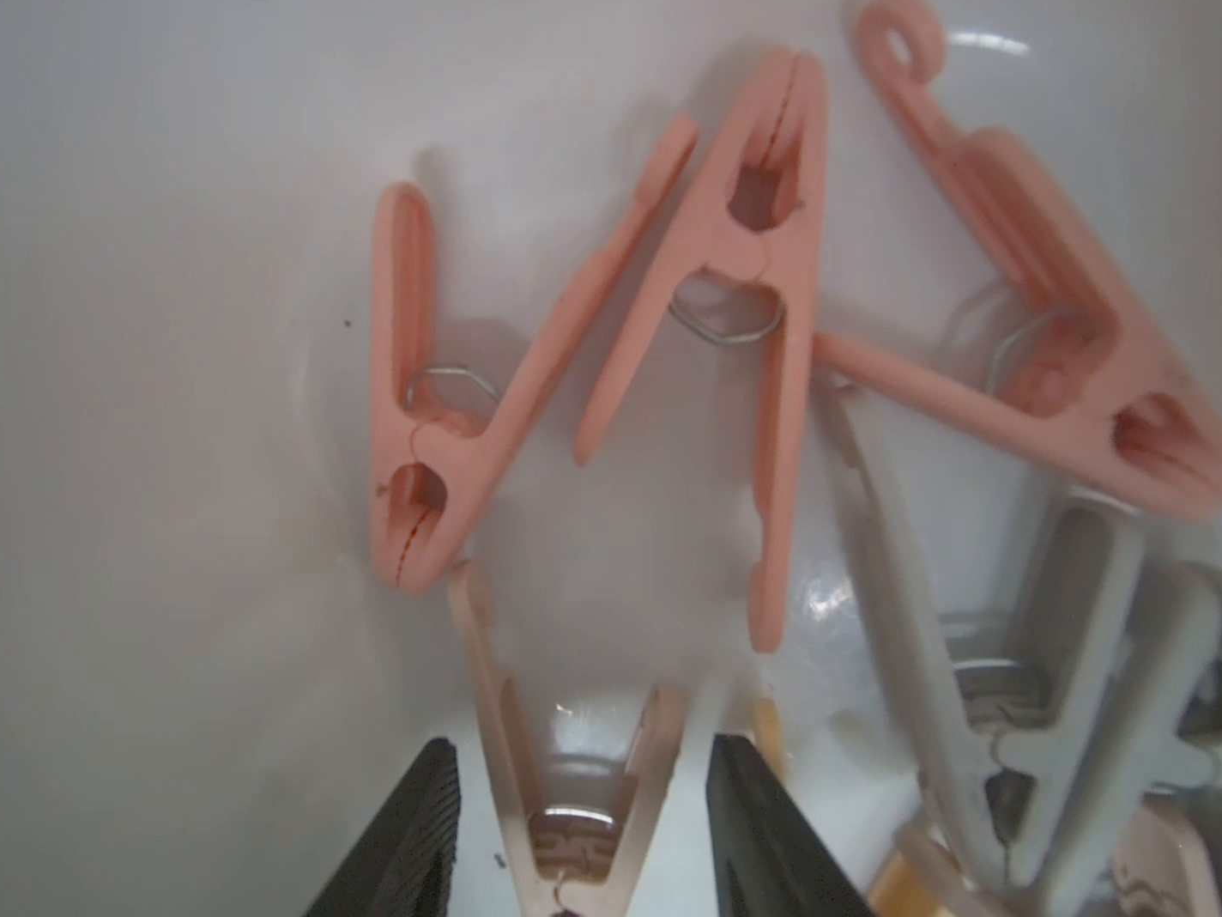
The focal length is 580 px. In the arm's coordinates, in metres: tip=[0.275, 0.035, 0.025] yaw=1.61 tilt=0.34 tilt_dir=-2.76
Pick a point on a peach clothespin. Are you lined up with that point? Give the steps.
Peach clothespin: at (638, 798)
Where the gripper would land: (594, 714)
Offset right in the picture: about 0.009 m
Offset up in the picture: about -0.011 m
Picture right, in the arm's axes = (cos(yaw), sin(yaw)) = (cos(1.61), sin(1.61)) = (-0.039, 0.999)
Picture up, in the arm's axes = (-sin(yaw), cos(yaw)) = (-0.999, -0.039)
Move = offset right * picture right + offset up * picture up = 0.009 * (-0.039, 0.999) + (-0.011) * (-0.999, -0.039) = (0.011, 0.009) m
New position = tip + move = (0.275, 0.035) + (0.011, 0.009) = (0.286, 0.044) m
Length of the move = sqrt(0.011^2 + 0.009^2) = 0.014 m
Lined up (within 0.02 m)? 0.014 < 0.02, so yes
